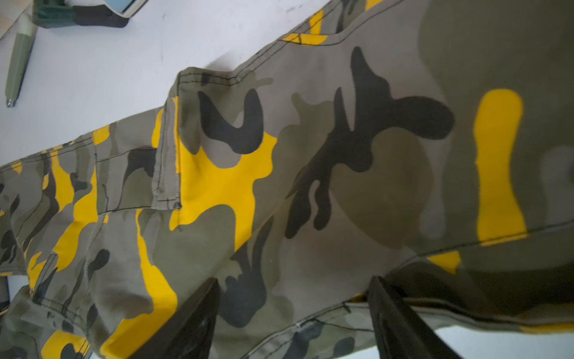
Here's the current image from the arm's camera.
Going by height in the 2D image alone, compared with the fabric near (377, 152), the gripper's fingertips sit lower.
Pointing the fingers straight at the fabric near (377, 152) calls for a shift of 2.1 in right and 1.7 in up.
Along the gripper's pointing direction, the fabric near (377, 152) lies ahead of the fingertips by 2.1 in.
